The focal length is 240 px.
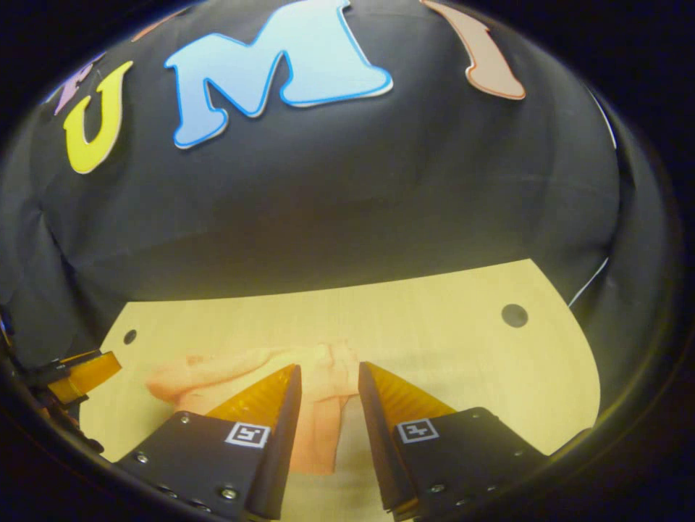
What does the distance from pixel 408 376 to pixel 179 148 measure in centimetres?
43.5

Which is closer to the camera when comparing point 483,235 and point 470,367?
point 470,367

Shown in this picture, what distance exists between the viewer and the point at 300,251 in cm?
31.7

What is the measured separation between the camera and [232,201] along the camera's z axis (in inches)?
10.37

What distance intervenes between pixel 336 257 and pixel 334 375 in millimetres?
182

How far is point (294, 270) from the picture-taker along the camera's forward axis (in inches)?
13.33

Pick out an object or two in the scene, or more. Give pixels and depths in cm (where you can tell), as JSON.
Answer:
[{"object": "shirt", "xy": [202, 377]}, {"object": "table", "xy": [441, 326], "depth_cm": 29.5}]

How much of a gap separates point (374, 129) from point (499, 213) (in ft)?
0.706

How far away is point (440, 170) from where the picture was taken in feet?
0.816

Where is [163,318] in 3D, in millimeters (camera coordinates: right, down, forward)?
(-400, 142, 378)

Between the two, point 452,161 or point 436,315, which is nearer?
point 452,161

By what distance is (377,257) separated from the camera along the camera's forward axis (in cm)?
32.9

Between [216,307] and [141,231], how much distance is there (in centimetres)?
22.0

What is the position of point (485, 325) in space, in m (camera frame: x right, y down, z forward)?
(0.198, 0.100, 0.278)

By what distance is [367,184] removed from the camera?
0.861 feet

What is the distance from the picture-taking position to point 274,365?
0.917 feet

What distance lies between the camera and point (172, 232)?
0.916 feet
